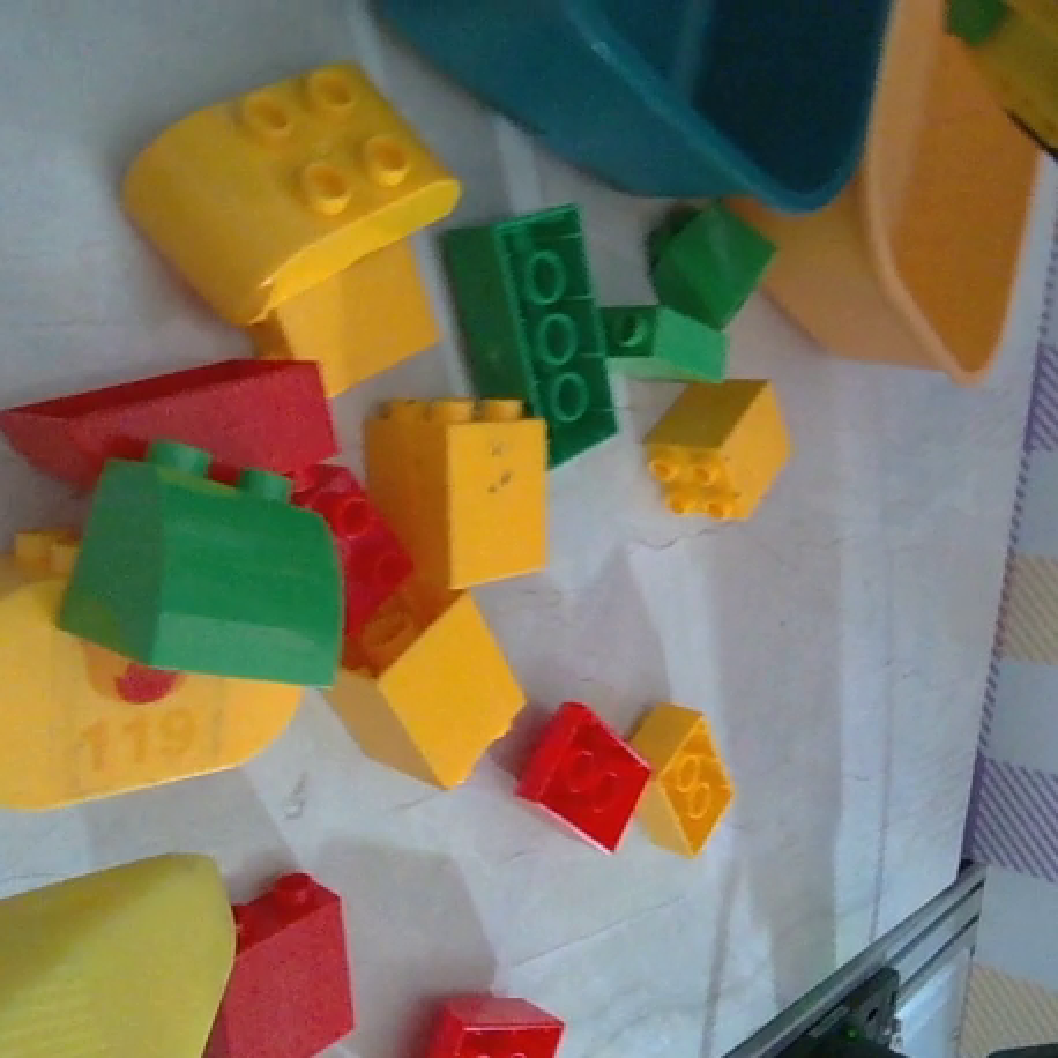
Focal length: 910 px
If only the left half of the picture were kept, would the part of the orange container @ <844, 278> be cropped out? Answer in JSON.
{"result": "yes"}

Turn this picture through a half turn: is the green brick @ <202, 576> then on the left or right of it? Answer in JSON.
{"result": "right"}

